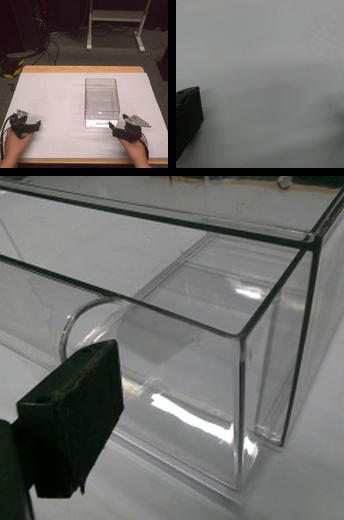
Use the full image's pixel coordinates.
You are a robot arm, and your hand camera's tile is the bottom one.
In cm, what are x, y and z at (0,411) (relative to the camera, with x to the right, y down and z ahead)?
(-10.0, 3.8, 19.9)

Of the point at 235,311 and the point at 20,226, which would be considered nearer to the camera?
the point at 20,226

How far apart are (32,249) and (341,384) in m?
0.189

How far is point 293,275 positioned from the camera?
81mm

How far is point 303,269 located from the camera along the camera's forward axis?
80 mm

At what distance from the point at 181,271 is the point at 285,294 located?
201 mm

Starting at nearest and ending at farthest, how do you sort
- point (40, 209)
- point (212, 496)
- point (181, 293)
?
point (212, 496)
point (40, 209)
point (181, 293)

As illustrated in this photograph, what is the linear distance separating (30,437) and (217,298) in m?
0.195

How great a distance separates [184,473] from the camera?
0.498 feet

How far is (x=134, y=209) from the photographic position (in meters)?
0.108

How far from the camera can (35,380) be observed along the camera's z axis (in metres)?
0.212

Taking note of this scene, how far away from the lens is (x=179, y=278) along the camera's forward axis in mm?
267

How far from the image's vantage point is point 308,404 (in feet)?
0.542

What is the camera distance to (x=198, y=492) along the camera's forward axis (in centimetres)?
14.5

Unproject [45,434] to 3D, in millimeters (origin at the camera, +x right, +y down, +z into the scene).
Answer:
(-25, 18, 67)

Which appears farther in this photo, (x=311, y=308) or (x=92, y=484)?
(x=92, y=484)

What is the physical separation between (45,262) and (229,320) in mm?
123
